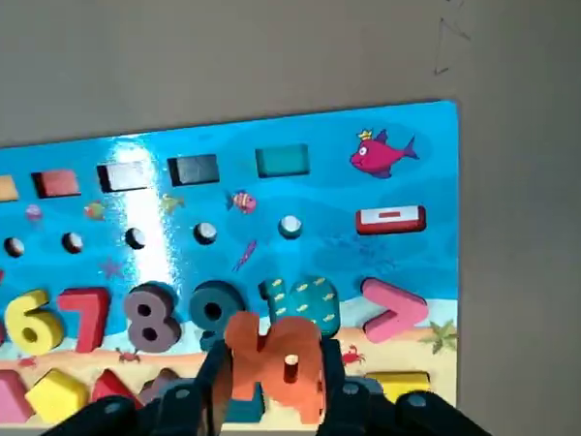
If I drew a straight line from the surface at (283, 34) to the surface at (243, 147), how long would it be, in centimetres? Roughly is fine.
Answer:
5cm
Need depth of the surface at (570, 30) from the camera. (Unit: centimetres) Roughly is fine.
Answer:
15cm
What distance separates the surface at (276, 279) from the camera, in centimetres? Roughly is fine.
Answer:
20cm
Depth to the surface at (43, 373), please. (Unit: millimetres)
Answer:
235mm
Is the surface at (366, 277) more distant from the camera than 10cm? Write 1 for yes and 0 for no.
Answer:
1
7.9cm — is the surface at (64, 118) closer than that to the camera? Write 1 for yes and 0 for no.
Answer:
0
